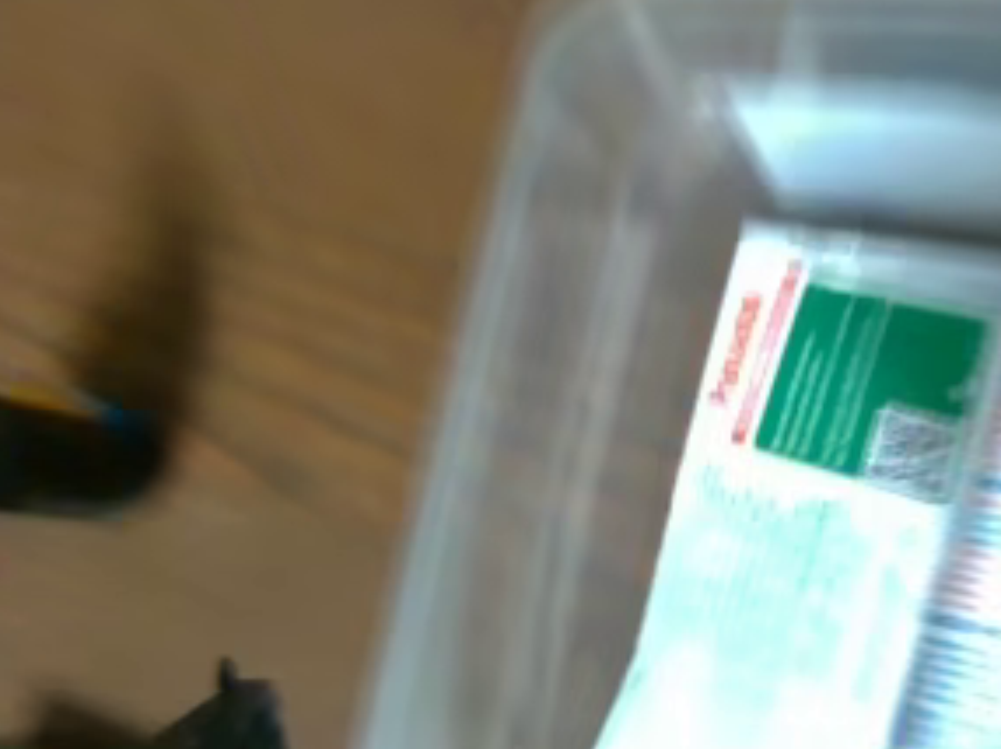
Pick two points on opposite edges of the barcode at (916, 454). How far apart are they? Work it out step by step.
Real size ≈ 1.5 cm
Opposite edges: (869, 443), (954, 464)
Size in pixels = √((954 − 869)² + (464 − 443)²) = 88 px
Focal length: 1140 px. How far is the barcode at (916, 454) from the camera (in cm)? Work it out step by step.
Distance = focal length × real size ÷ size in pixels = 1140 × 1.5 ÷ 88 = 19.4 cm
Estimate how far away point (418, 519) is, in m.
0.292
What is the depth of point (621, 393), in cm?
27.9
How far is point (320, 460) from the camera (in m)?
0.306
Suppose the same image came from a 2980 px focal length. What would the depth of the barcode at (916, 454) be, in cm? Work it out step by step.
Distance = focal length × real size ÷ size in pixels = 2980 × 1.5 ÷ 88 = 50.8 cm
